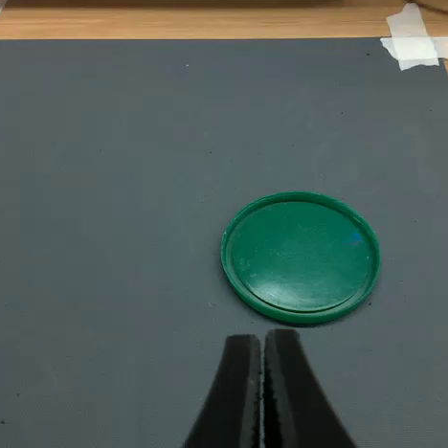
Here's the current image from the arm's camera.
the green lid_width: 84 millimeters
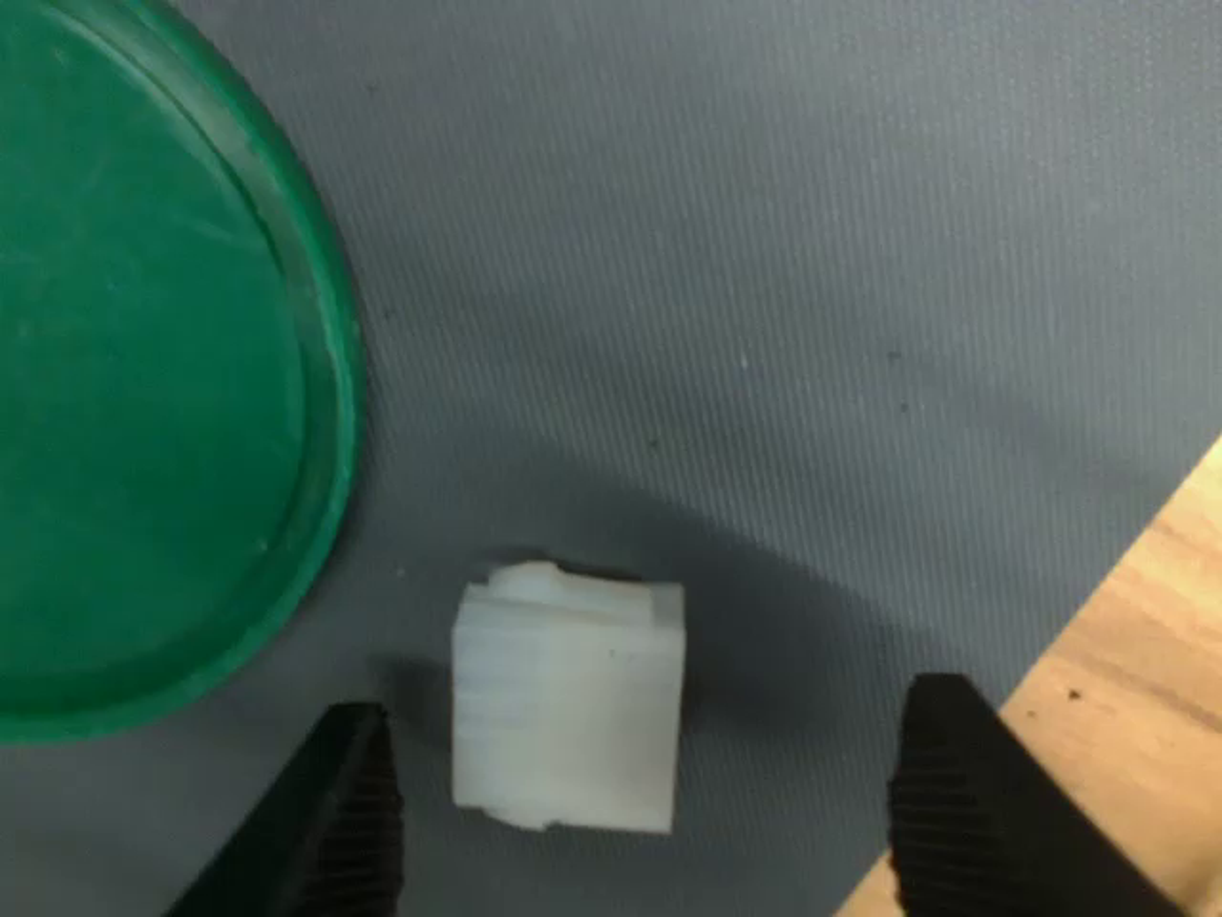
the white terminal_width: 24 millimeters
